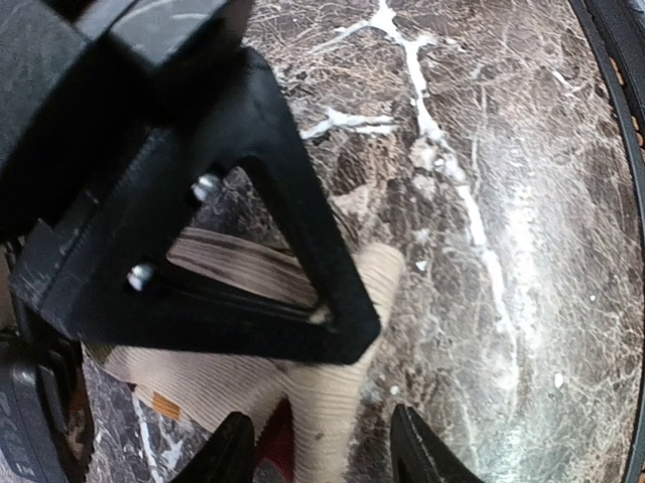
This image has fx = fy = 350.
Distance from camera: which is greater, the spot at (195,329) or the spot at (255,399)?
The spot at (255,399)
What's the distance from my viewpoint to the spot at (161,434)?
Roughly 13.8 centimeters
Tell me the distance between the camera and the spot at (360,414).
Roughly 11.8 centimeters
